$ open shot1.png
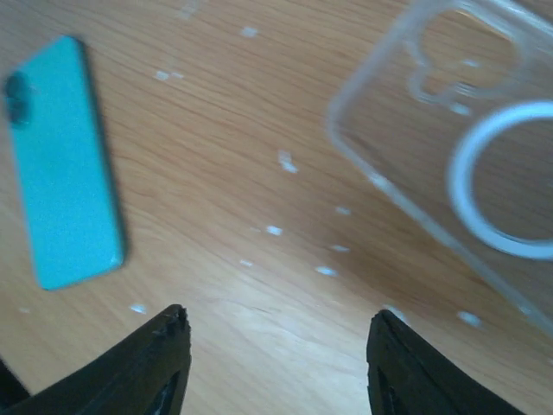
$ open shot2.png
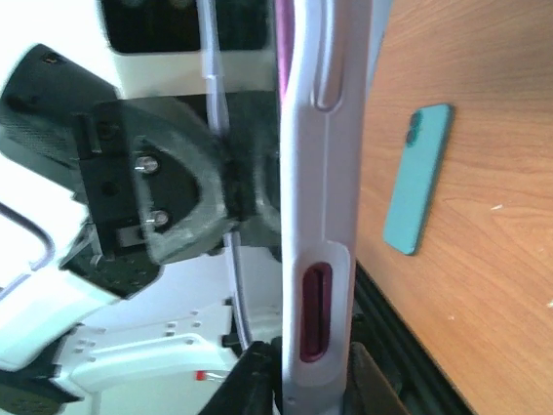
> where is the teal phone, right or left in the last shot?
right
